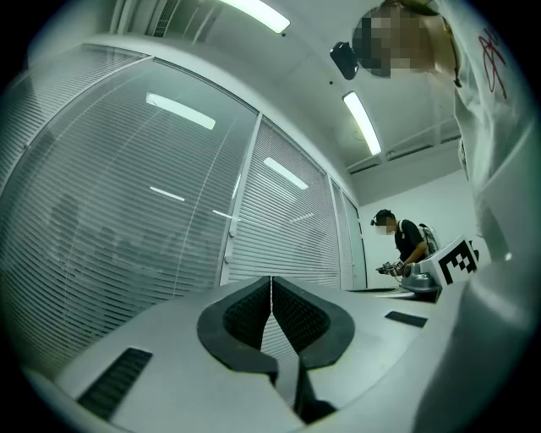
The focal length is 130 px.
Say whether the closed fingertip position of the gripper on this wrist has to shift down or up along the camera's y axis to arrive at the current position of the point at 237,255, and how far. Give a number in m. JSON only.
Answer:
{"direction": "down", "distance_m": 0.122}

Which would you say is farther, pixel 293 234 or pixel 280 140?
pixel 280 140

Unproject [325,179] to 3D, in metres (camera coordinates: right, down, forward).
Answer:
(0.782, -0.506, 1.652)

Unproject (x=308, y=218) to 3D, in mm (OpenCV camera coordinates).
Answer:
(325, 21, 1026)

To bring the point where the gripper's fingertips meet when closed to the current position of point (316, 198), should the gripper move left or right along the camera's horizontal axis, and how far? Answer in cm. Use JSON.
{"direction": "right", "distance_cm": 47.1}

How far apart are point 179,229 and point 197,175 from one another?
0.846ft

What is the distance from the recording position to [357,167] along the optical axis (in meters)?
3.26

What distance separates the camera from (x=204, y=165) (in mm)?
557

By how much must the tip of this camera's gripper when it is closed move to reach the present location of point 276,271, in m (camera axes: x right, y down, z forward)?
(0.031, 0.243, 0.544)

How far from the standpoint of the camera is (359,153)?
2890 millimetres

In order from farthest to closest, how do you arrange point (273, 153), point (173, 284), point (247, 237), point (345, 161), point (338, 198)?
point (345, 161) → point (338, 198) → point (273, 153) → point (247, 237) → point (173, 284)

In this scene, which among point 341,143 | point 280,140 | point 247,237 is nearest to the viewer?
point 247,237

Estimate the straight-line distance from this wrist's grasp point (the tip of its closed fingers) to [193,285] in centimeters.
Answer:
45.8

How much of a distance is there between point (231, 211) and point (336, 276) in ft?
3.71

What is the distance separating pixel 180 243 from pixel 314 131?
282.0 cm

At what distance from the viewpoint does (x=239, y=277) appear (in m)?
0.51

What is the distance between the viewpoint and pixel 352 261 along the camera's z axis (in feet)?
4.80

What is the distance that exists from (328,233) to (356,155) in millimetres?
3155

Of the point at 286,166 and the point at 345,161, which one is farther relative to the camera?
the point at 345,161

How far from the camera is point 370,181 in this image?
116.38 inches

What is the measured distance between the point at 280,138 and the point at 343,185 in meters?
1.76

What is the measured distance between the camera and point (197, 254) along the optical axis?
0.45 metres

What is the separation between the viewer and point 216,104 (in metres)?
0.71

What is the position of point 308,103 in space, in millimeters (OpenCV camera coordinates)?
(777, -2273, 2022)

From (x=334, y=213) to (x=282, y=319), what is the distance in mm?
1581

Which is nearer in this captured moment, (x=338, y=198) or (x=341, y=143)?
(x=338, y=198)

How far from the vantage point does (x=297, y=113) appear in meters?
1.89
